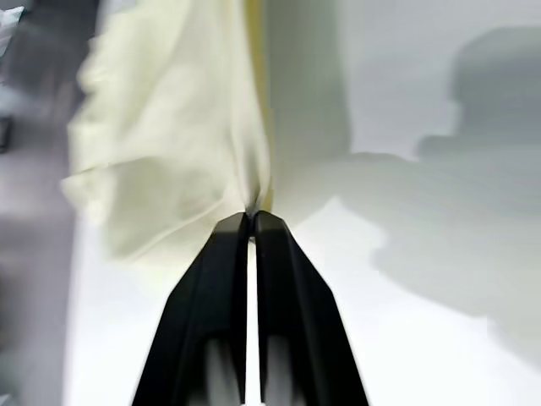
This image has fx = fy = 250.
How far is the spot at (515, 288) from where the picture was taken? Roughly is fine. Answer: 10 cm
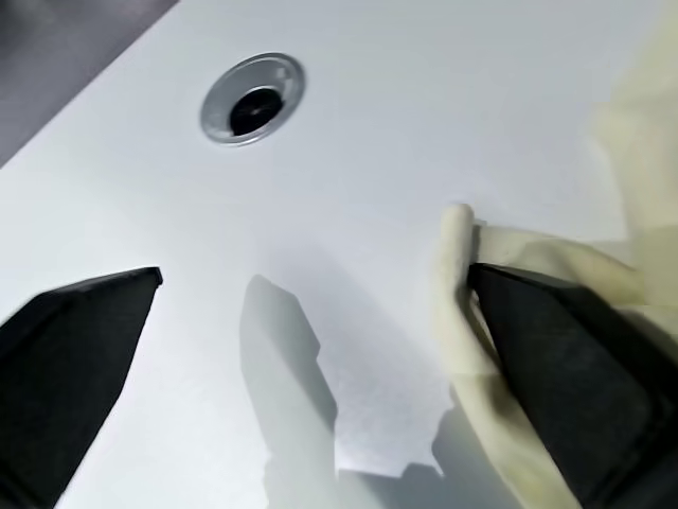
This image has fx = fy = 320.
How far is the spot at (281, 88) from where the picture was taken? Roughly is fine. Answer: 18 cm
